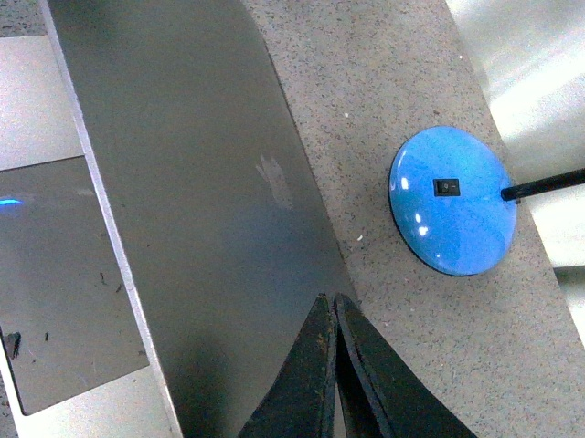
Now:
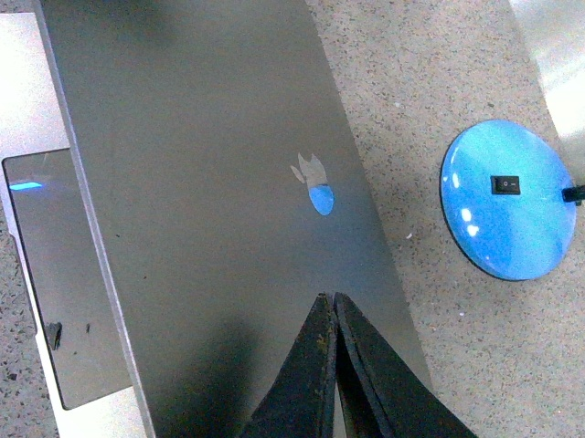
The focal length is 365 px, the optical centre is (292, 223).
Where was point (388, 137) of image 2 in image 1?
[337, 145]
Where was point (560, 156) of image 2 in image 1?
[503, 159]
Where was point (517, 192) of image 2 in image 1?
[458, 194]
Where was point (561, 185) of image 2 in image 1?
[500, 186]
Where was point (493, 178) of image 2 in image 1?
[435, 181]
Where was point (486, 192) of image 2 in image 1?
[431, 194]
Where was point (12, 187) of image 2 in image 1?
out of view
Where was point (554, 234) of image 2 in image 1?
[497, 232]
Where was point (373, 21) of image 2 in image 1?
[321, 37]
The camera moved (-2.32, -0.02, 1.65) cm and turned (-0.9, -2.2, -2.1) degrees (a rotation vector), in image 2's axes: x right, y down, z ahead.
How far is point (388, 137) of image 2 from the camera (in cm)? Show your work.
Same point in image 1: (337, 145)
Lens distortion: small
With the camera's turn undone = (337, 145) rotated by (0.9, 2.2, 2.1) degrees = (354, 141)
Shift in x = 354 − 388 = -34 px
Pixels from centre = 354 − 292 = 62 px
Depth = (focal length × move right − pixels from centre × move ahead) ÷ shift = (365 × (-2.32) − 62 × 1.65) ÷ (-34) = (-846.8 − 102.3) ÷ (-34) = -949.1 ÷ (-34) = 27.9 cm
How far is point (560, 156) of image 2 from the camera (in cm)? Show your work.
Same point in image 1: (503, 159)
Lens distortion: small
With the camera's turn undone = (503, 159) rotated by (0.9, 2.2, 2.1) degrees = (525, 160)
Shift in x = 525 − 560 = -35 px
Pixels from centre = 525 − 292 = 233 px
Depth = (focal length × move right − pixels from centre × move ahead) ÷ shift = (365 × (-2.32) − 233 × 1.65) ÷ (-35) = (-846.8 − 384.45) ÷ (-35) = -1231.25 ÷ (-35) = 35.2 cm
